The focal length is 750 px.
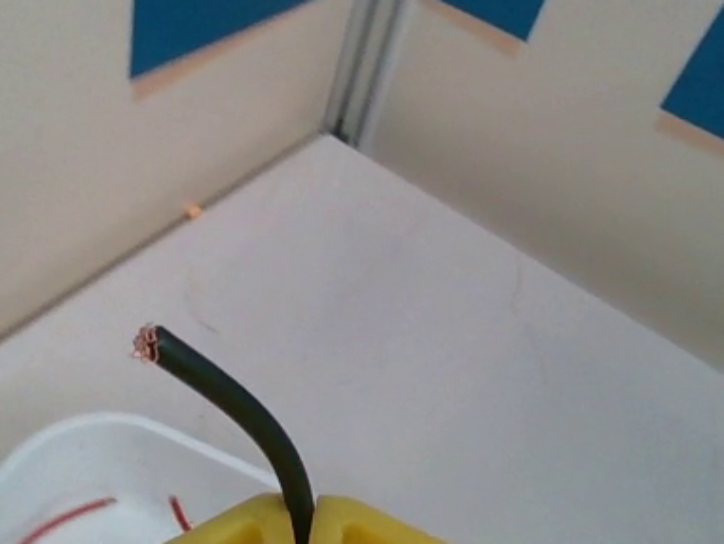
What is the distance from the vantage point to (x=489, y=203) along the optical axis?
2.236 feet

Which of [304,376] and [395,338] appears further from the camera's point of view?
[395,338]

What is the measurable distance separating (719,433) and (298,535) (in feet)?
1.69

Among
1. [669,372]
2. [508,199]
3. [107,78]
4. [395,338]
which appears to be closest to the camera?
[107,78]

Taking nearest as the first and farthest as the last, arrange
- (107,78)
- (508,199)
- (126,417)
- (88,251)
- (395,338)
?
(126,417) → (107,78) → (88,251) → (395,338) → (508,199)

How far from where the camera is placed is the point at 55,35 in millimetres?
352

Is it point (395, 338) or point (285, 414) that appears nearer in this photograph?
point (285, 414)

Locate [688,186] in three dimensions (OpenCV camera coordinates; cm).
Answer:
(24.6, -6.5, 58.6)

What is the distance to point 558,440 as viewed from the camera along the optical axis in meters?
0.48

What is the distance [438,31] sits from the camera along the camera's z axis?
625mm

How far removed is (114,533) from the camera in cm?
36.1

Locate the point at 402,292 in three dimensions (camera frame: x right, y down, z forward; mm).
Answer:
(28, 15, 543)

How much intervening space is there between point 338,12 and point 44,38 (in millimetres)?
301

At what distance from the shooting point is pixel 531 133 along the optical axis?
2.061ft

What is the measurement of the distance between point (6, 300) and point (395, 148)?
0.39 meters

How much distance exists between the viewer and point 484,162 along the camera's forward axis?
0.66 meters

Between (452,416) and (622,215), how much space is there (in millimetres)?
254

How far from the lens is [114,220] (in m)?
0.49

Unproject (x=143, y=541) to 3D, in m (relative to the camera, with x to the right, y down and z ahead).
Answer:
(-0.109, 0.134, 0.363)

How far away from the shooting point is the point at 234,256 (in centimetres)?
52.4

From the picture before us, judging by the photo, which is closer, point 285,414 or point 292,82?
point 285,414

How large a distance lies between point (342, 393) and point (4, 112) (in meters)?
0.25

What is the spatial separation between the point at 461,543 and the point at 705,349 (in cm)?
33.4
